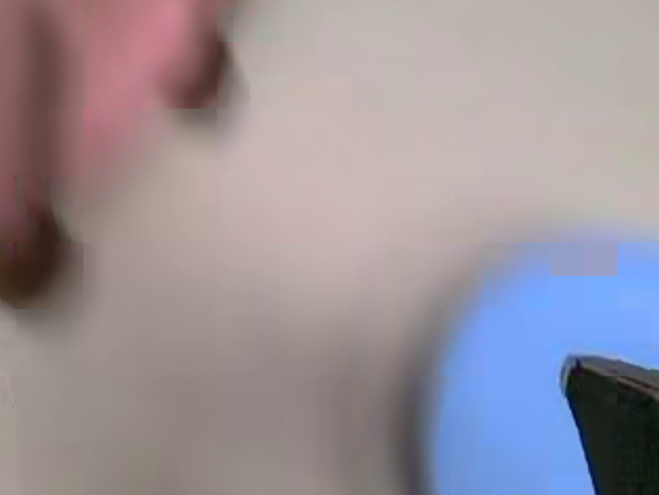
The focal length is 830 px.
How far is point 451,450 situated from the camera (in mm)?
256

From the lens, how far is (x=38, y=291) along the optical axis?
241 millimetres

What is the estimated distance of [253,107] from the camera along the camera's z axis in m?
0.32

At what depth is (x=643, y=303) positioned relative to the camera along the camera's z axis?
0.31 metres

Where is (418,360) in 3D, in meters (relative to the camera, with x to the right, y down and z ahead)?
(0.030, 0.038, 0.284)

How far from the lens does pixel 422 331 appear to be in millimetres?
291

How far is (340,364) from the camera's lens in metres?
0.27

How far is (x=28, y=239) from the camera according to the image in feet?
0.79

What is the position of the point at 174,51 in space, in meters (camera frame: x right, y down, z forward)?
(-0.053, -0.066, 0.283)

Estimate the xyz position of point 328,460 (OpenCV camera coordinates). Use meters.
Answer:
(0.000, 0.065, 0.250)

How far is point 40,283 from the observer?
0.24 meters

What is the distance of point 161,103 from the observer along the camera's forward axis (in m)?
0.30

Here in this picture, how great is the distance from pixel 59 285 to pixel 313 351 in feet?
0.28
